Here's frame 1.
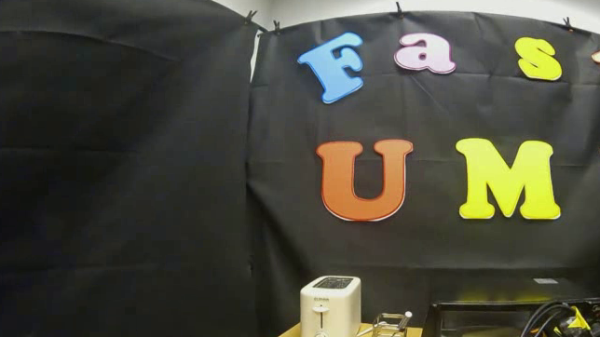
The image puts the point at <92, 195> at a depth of 61.2 cm.
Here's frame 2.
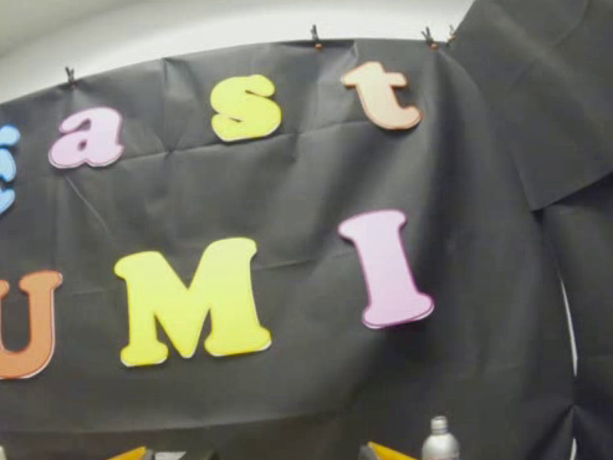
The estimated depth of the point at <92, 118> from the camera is 104.0 cm.
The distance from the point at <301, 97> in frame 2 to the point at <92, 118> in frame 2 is 61.9 cm.
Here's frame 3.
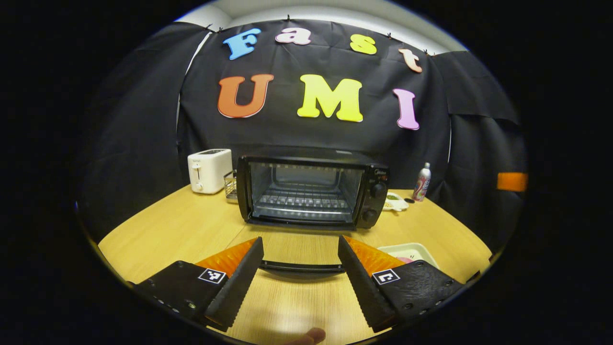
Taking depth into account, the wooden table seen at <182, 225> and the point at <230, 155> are 38.6 cm apart.
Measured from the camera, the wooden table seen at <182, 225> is 28.2 cm away.
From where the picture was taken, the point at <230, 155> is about 58.1 cm away.
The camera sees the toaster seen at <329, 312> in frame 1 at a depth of 53.9 cm.
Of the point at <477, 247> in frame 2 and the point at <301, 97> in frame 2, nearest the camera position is the point at <477, 247> in frame 2.
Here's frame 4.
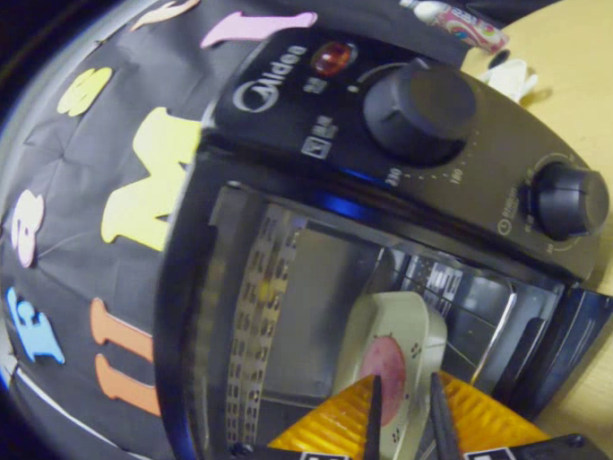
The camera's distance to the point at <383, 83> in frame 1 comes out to 102.0 cm.
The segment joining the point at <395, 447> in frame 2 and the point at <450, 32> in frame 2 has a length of 139.7 cm.
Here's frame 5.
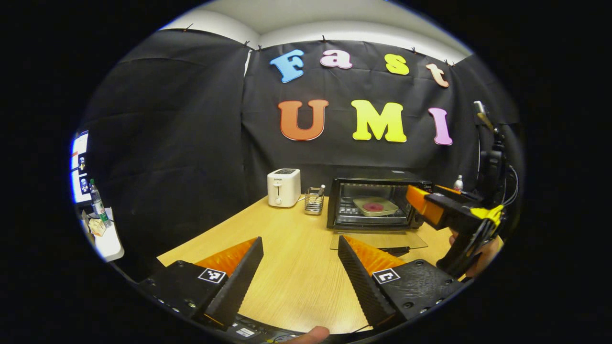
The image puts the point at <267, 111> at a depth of 88.8 cm.
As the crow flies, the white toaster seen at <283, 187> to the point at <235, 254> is 50.2 cm.
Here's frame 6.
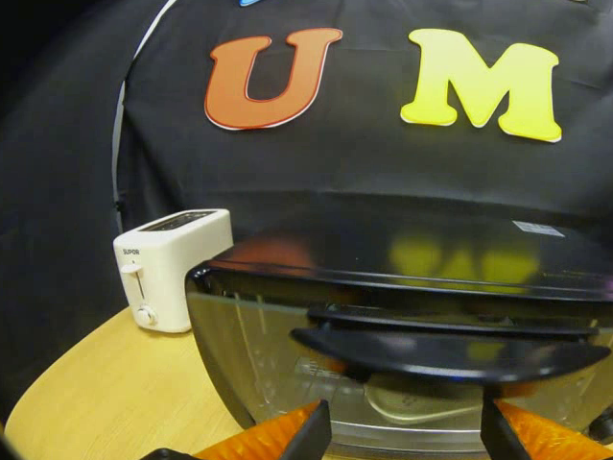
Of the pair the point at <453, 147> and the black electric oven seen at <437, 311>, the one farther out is the point at <453, 147>.
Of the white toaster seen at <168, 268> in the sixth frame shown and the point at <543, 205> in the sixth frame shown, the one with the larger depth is the point at <543, 205> in the sixth frame shown.
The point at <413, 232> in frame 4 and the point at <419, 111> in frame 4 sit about 4.5 cm from each other.
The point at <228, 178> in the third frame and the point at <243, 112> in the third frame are 44.4 cm apart.
